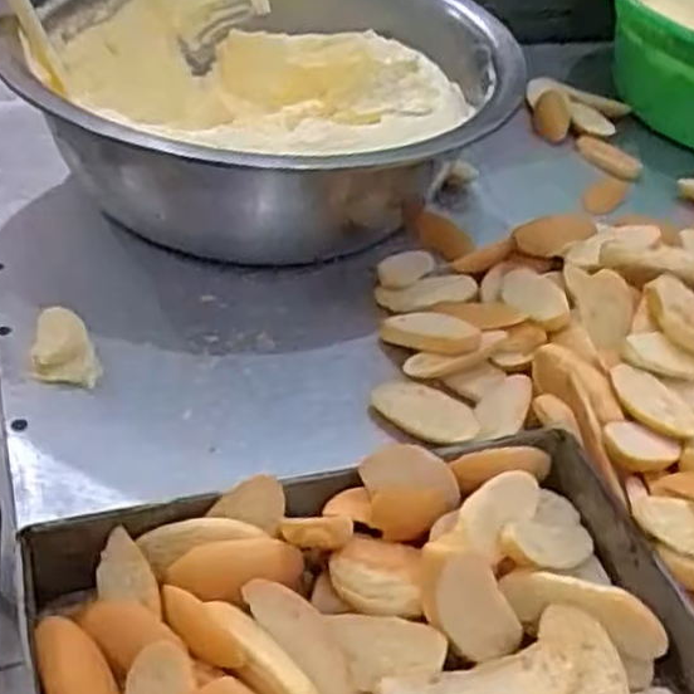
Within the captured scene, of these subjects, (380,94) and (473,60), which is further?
(473,60)

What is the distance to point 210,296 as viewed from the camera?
2.510ft

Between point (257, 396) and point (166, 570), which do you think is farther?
point (257, 396)

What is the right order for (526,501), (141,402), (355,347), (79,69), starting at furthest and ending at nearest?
(79,69) > (355,347) > (141,402) > (526,501)

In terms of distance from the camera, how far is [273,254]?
0.788 metres

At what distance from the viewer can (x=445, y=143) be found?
725mm

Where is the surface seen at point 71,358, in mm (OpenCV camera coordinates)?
(-205, 9, 665)

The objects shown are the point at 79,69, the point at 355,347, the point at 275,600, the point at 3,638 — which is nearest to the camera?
the point at 275,600

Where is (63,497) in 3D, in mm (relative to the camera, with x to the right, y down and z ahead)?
(-192, 102, 603)

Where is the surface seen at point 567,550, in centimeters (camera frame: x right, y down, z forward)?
(14.0, 12.9, 57.4)

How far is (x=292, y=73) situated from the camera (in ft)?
3.226

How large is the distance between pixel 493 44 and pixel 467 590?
573mm

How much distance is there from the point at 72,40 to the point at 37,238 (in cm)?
23.2

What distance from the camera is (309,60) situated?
98.2cm

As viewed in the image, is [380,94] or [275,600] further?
[380,94]

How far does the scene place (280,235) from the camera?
0.775m

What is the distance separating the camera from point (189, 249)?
788 millimetres

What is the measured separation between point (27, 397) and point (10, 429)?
0.033 m

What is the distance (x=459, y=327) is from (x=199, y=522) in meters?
0.281

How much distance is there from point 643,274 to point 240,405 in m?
0.355

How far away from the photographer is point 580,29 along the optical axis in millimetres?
1300

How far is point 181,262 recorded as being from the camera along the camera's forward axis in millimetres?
795

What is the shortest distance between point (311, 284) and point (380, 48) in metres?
0.267
